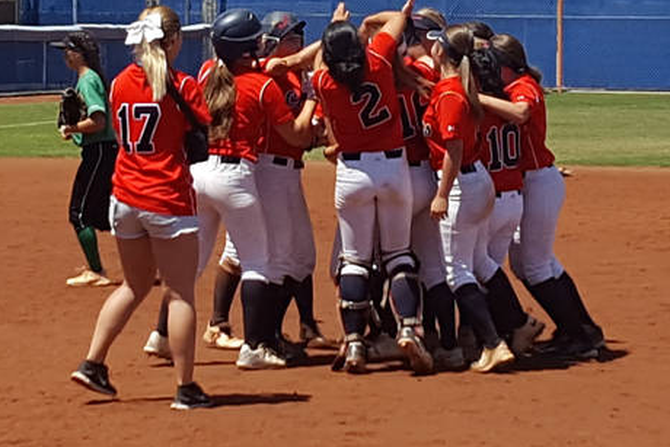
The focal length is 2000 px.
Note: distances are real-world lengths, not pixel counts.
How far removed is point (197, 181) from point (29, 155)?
1679 cm

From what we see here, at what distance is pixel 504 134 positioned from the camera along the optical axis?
439 inches

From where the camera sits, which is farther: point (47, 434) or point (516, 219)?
point (516, 219)

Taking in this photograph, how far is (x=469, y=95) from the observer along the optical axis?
10.4 meters

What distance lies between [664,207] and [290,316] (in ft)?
26.1

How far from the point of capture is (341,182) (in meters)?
10.7

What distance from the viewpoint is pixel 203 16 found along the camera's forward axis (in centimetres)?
5674

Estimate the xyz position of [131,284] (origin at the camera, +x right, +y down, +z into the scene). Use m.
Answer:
(-1.00, 0.30, 9.86)

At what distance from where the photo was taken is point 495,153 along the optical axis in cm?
1113

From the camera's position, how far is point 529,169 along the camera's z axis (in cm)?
1145

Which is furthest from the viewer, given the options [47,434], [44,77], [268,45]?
[44,77]

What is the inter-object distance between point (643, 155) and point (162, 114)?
19.3 meters

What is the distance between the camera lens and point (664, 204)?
2052 centimetres

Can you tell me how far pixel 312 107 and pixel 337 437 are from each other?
1.99 meters

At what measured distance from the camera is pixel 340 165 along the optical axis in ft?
35.5

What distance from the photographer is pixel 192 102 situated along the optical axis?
9.77 meters

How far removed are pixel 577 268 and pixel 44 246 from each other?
4575 millimetres

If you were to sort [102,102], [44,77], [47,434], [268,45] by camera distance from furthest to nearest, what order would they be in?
[44,77]
[102,102]
[268,45]
[47,434]

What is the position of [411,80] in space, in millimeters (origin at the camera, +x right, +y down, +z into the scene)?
(406, -759, 10607)

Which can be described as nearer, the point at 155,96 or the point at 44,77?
the point at 155,96

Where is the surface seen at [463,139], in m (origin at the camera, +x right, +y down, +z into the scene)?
(0.68, -0.45, 10.53)

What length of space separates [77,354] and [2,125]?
2330 centimetres

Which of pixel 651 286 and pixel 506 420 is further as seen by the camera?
pixel 651 286
